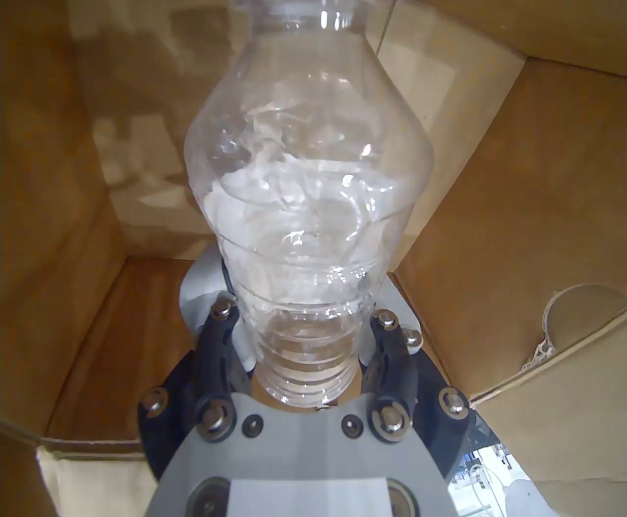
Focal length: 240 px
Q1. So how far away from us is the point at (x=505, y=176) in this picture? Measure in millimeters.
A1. 174 millimeters.

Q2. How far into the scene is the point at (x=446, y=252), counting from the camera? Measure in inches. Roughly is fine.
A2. I'd say 9 inches.

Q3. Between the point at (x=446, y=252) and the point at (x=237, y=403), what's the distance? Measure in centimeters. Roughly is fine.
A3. It's about 24 centimeters.

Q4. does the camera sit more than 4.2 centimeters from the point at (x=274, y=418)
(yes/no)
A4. Yes.

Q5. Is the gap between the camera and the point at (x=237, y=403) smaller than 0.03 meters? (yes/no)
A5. No.

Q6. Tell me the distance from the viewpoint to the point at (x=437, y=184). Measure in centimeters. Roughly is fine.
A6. Around 22 centimeters.

